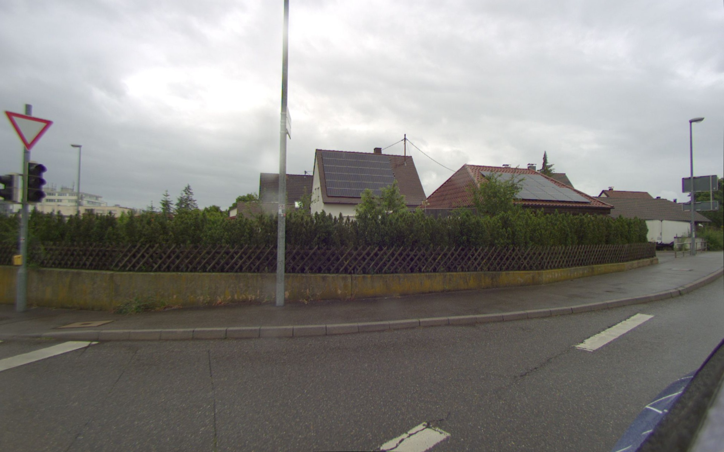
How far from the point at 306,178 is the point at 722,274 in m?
46.9

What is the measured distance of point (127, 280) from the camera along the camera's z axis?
777 centimetres

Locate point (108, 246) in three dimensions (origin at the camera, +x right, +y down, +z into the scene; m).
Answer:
(-5.37, 0.52, 8.08)

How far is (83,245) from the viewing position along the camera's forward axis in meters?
8.44

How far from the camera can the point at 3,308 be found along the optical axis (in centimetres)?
823

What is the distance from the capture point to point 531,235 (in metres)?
9.54

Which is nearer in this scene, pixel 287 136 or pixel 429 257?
pixel 287 136

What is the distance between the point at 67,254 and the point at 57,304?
111 cm

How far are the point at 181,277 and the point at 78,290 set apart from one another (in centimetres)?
235

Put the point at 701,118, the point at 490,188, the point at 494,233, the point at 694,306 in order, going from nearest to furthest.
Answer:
1. the point at 694,306
2. the point at 494,233
3. the point at 490,188
4. the point at 701,118

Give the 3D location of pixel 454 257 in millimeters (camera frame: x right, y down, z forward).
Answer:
(2249, 800, 8639)

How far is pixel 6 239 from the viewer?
344 inches

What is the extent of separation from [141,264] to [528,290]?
28.3 ft

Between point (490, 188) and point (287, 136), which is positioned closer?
point (287, 136)

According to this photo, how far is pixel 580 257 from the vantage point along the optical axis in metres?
10.5

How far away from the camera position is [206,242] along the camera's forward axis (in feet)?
26.2

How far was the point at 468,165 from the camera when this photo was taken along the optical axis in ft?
71.4

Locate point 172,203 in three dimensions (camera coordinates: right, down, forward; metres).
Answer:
(-19.55, -1.89, 39.72)

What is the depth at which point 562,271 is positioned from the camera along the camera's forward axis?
9.76 metres

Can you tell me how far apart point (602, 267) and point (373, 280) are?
7.68 metres

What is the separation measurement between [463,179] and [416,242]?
13860mm

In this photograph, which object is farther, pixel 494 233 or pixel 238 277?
pixel 494 233

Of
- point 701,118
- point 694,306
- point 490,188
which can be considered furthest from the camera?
point 701,118
